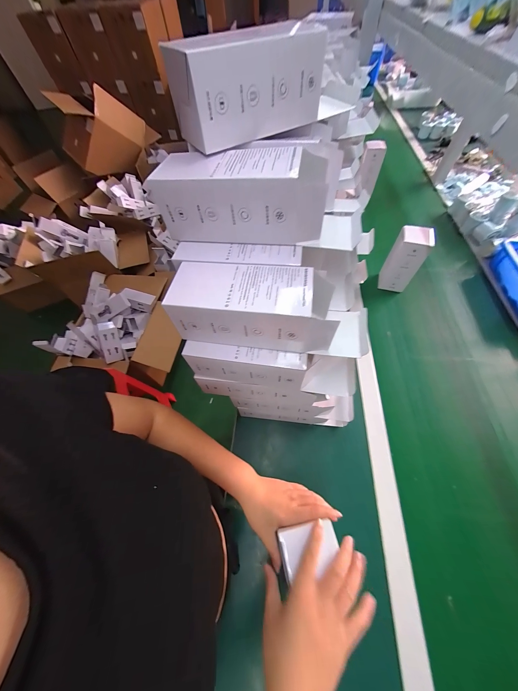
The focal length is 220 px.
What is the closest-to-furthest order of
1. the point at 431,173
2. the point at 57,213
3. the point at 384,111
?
the point at 431,173 < the point at 384,111 < the point at 57,213

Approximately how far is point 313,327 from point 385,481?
0.408 meters

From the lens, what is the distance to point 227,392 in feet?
1.267

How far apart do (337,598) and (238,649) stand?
0.289 metres

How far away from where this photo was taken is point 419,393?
20.74 inches

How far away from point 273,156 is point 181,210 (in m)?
0.118

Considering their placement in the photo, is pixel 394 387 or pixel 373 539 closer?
pixel 373 539

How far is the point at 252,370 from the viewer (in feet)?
0.971

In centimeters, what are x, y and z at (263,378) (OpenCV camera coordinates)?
(0.6, 4.7, 31.5)

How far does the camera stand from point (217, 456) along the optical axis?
0.345 metres

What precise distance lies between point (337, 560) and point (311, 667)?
8.5cm

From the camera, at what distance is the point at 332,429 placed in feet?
1.637

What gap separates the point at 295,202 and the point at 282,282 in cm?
8.3

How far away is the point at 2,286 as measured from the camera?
1.462 meters

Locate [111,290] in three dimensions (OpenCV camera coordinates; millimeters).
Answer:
(-864, -321, 1302)

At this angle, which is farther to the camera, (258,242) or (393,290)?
(393,290)

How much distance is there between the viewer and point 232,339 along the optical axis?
28.1cm

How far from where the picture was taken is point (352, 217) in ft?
0.965

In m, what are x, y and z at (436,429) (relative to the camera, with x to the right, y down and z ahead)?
(0.376, 0.178, 0.472)

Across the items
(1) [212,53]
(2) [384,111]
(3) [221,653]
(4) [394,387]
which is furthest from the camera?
(2) [384,111]

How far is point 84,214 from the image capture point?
1592 mm

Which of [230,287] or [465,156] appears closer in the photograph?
[230,287]

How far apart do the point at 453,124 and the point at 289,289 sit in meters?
1.888
